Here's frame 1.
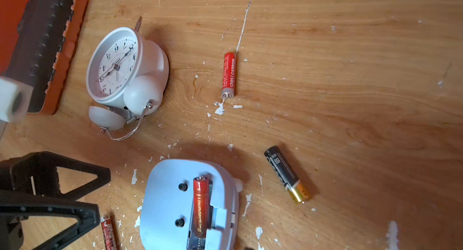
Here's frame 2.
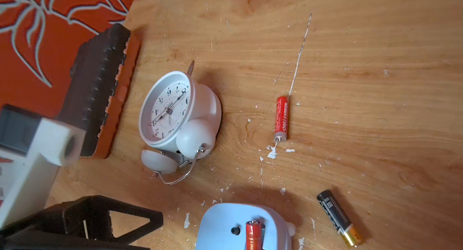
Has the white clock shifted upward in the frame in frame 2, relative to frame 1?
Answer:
No
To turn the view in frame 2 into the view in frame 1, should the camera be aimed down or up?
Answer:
Down
